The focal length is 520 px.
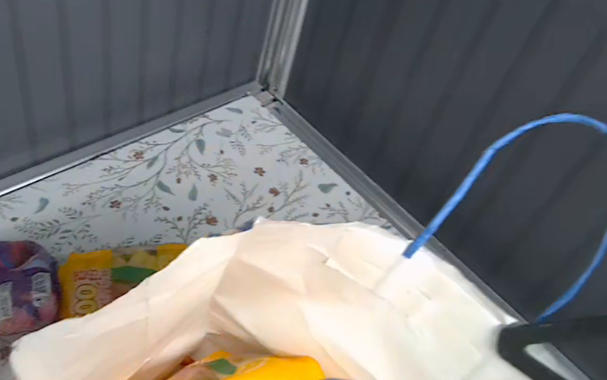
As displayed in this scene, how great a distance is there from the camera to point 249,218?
69.6 centimetres

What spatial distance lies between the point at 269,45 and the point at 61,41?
1.234 feet

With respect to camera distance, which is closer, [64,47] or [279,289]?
[279,289]

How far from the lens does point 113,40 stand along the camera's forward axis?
25.97 inches

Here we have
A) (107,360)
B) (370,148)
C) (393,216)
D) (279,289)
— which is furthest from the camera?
(370,148)

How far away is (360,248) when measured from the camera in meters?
0.35

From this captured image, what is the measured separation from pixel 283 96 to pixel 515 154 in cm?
40.3

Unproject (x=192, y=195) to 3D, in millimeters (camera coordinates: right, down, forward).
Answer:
(-154, 8, 694)

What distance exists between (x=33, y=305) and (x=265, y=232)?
10.91 inches

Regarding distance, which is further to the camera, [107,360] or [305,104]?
[305,104]

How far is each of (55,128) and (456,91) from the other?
20.78 inches

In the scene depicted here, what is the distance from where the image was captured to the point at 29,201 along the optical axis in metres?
0.62

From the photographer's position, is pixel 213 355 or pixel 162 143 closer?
pixel 213 355

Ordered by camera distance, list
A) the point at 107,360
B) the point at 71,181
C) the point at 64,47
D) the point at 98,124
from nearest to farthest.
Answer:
the point at 107,360 < the point at 64,47 < the point at 71,181 < the point at 98,124

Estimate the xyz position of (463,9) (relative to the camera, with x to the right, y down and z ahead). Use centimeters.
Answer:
(18.0, -19.7, 67.7)

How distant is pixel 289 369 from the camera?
0.38 m

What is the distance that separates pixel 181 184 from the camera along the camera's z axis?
70.3 centimetres

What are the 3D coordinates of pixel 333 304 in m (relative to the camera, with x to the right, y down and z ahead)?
(0.018, 0.075, 0.369)

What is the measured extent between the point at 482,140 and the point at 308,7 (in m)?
0.33

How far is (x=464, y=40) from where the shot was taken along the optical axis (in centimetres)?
69.1

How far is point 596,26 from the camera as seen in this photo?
59.0cm

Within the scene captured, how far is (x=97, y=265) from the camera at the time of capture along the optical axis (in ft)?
1.72

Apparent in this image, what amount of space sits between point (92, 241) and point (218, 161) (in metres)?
0.22
